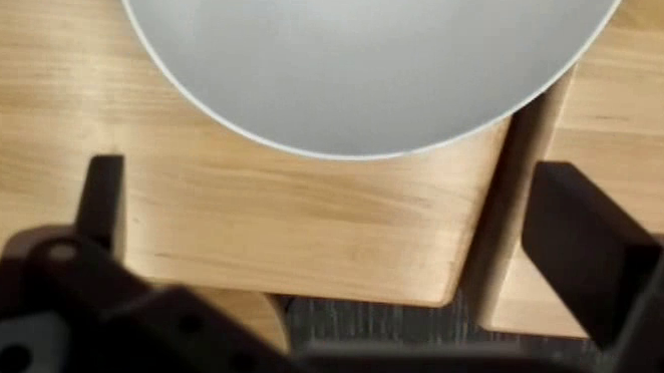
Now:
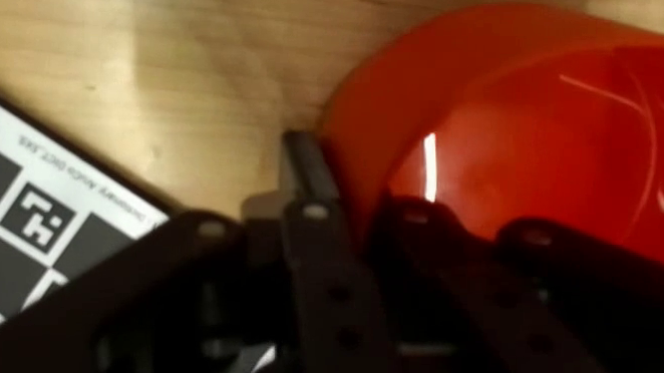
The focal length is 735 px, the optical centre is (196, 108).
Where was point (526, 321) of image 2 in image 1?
on the gripper
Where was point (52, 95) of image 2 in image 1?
out of view
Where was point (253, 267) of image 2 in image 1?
on the gripper
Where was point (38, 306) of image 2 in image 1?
on the gripper
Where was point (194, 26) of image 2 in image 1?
out of view
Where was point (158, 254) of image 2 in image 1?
on the gripper
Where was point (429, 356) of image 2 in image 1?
on the gripper
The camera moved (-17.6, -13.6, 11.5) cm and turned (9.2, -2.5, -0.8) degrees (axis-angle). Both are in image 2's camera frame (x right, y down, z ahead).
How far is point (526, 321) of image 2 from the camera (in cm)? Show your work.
In image 1: it moves with the camera, so can't triangulate
Estimated depth ~ 9.3 cm
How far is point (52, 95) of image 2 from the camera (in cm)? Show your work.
In image 1: out of view, so can't triangulate
Estimated depth ~ 18.3 cm
